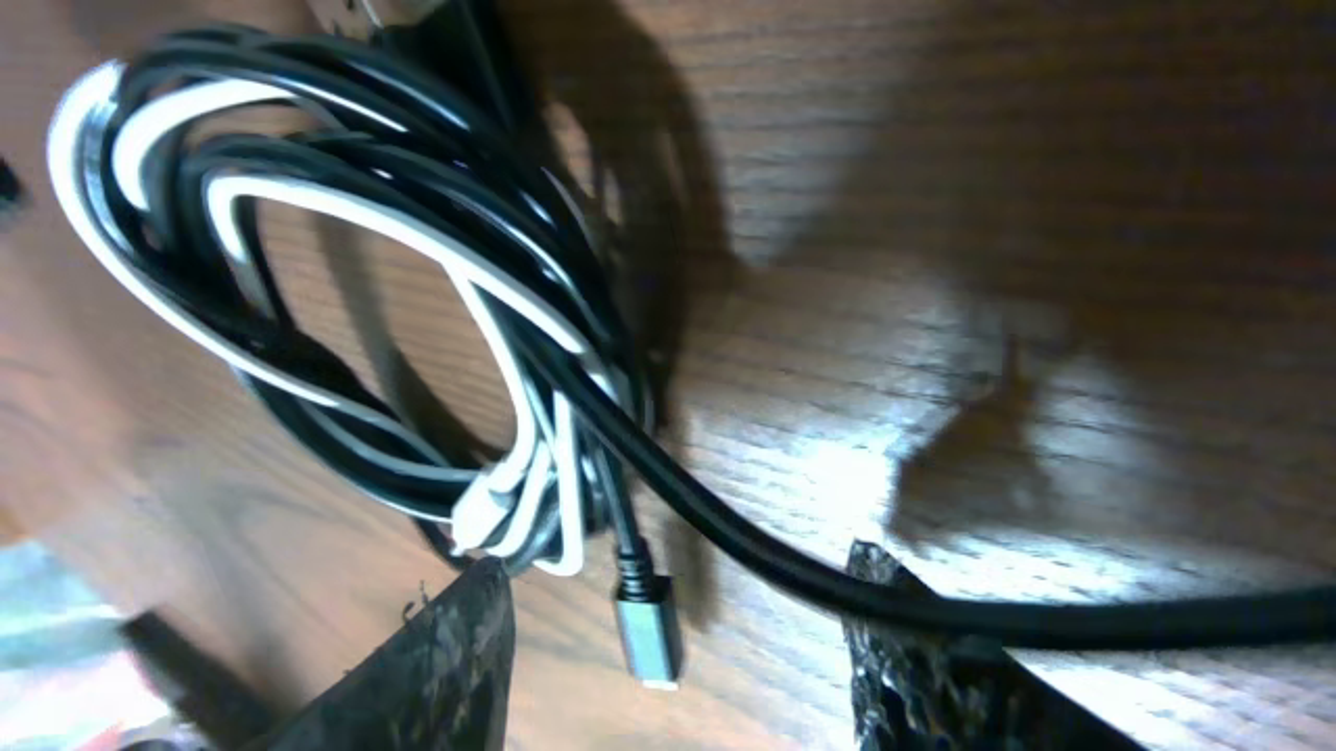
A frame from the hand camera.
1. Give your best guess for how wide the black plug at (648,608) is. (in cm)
1.2 centimetres
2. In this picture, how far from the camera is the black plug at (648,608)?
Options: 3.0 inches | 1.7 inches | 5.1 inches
5.1 inches
